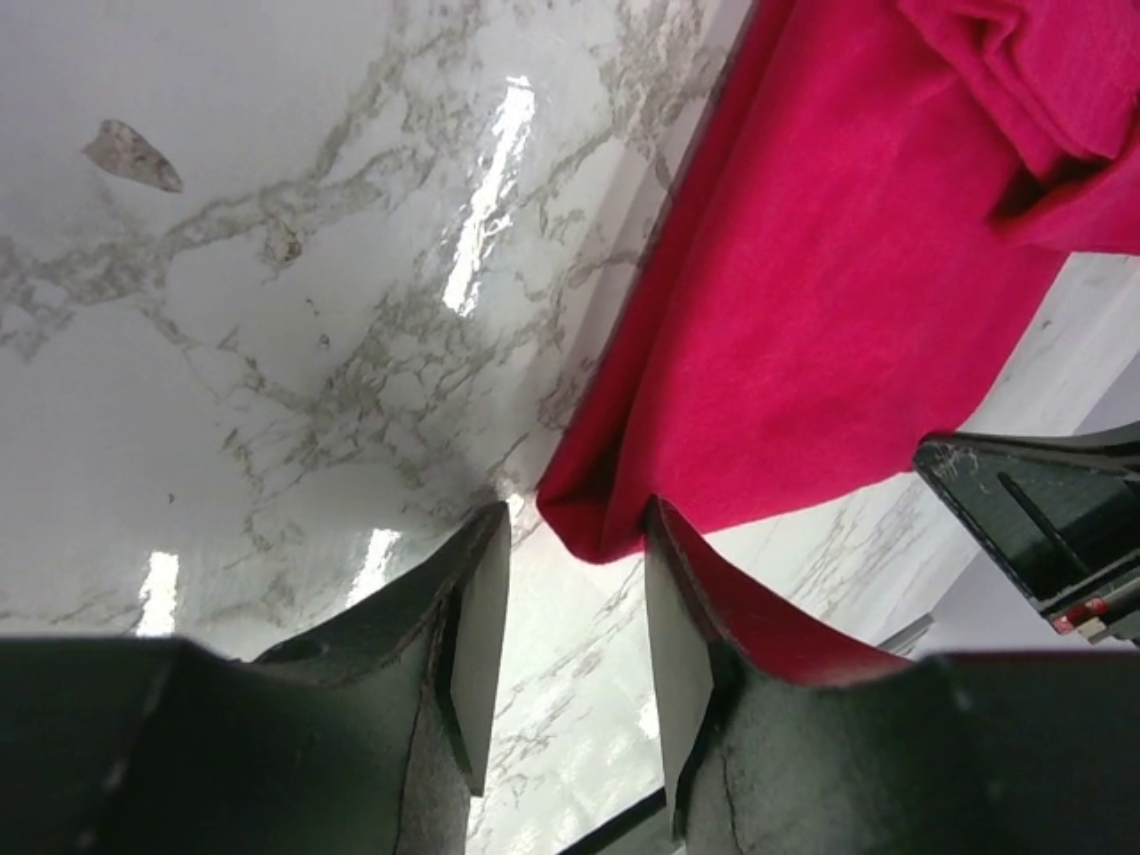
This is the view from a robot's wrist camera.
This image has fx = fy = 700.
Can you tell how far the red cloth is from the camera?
I'd say 16 centimetres.
